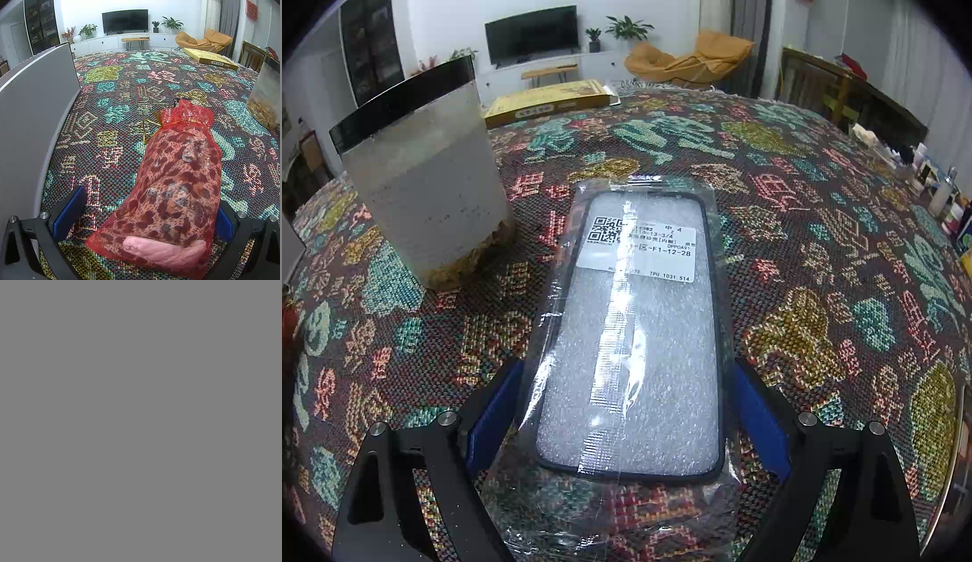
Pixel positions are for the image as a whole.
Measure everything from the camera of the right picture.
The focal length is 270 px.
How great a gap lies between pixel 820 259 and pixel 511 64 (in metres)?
2.865

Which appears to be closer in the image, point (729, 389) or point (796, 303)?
point (729, 389)

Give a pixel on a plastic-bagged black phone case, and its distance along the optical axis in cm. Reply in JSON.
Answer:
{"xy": [631, 330], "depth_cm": 10.6}

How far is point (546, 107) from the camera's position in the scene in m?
0.294

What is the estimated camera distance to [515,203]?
0.186 m

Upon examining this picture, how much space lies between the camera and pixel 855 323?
4.80 inches

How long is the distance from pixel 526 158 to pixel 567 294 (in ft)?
0.602

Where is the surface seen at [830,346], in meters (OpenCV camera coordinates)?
(0.108, 0.034, 0.113)

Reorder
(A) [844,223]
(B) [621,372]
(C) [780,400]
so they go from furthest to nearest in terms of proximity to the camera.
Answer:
(A) [844,223]
(B) [621,372]
(C) [780,400]

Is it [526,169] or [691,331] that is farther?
[526,169]

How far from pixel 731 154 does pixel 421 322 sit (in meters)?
0.285

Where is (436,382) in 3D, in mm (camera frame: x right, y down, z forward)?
(-94, 49, 105)

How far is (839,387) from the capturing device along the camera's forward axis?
99 millimetres

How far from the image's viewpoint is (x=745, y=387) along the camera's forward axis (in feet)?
0.293

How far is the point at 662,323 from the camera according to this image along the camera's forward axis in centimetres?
10.8

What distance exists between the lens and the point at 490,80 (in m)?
1.788

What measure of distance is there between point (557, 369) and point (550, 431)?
0.024 meters

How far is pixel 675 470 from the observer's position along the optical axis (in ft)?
0.255
